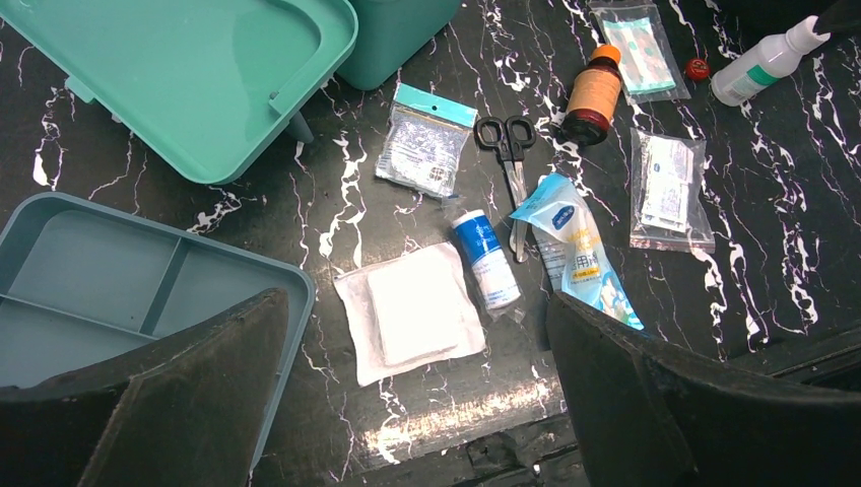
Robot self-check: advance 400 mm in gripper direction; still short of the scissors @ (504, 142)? nope
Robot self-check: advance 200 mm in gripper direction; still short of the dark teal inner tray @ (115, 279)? nope
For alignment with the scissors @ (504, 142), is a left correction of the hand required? nope
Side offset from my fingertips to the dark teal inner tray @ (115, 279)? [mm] 231 mm left
